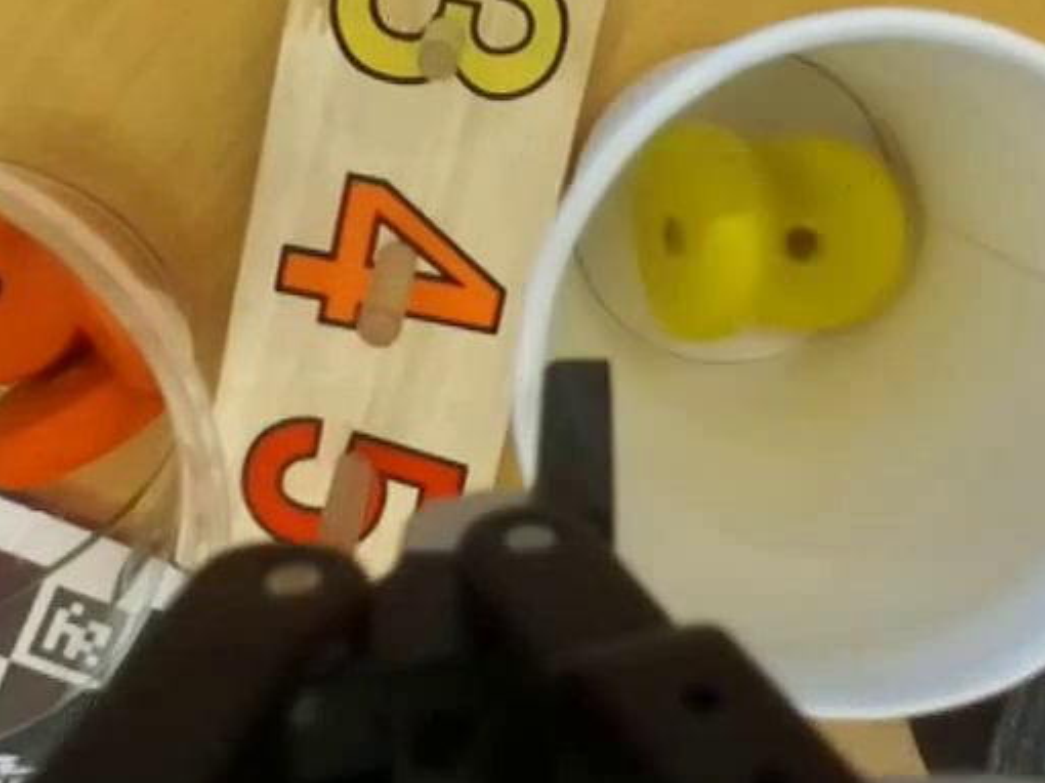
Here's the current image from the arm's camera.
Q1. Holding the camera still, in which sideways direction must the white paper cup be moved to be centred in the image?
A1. Left.

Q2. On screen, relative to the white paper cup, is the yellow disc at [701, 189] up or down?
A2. Up.

